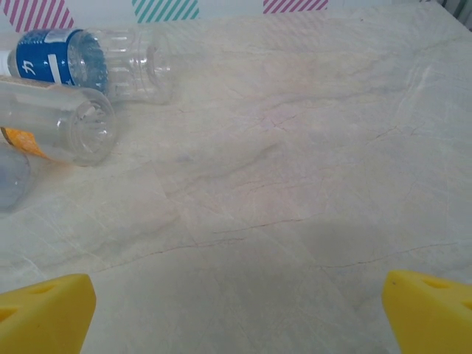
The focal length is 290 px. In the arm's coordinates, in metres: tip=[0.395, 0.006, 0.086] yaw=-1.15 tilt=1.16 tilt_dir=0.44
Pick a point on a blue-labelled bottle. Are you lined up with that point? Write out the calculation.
Blue-labelled bottle: pixel (82, 62)
Where the gripper would land, going straight down: (242, 338)
Gap right in the picture ≈ -0.132 m
Gap up in the picture ≈ 0.202 m
Picture right, in the arm's axes = (cos(yaw), sin(yaw)) = (cos(-1.15), sin(-1.15)) = (0.408, -0.913)
Picture up, in the arm's axes = (-sin(yaw), cos(yaw)) = (0.913, 0.408)
Move = gap right * picture right + gap up * picture up = -0.132 * (0.408, -0.913) + 0.202 * (0.913, 0.408) = (0.131, 0.203) m
New position = tip + move = (0.395, 0.006) + (0.131, 0.203) = (0.526, 0.209) m
Length of the move = sqrt(0.131^2 + 0.203^2) = 0.242 m
Lined up (within 0.02 m)? 0.242 >= 0.02, so no
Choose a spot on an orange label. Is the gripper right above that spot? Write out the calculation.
Orange label: pixel (25, 141)
Where the gripper would land, going straight down: (242, 338)
Gap right in the picture ≈ -0.148 m
Gap up in the picture ≈ 0.115 m
Picture right, in the arm's axes = (cos(yaw), sin(yaw)) = (cos(-1.15), sin(-1.15)) = (0.408, -0.913)
Picture up, in the arm's axes = (-sin(yaw), cos(yaw)) = (0.913, 0.408)
Move = gap right * picture right + gap up * picture up = -0.148 * (0.408, -0.913) + 0.115 * (0.913, 0.408) = (0.045, 0.182) m
New position = tip + move = (0.395, 0.006) + (0.045, 0.182) = (0.440, 0.188) m
Length of the move = sqrt(0.045^2 + 0.182^2) = 0.187 m
Lined up (within 0.02 m)? 0.187 >= 0.02, so no
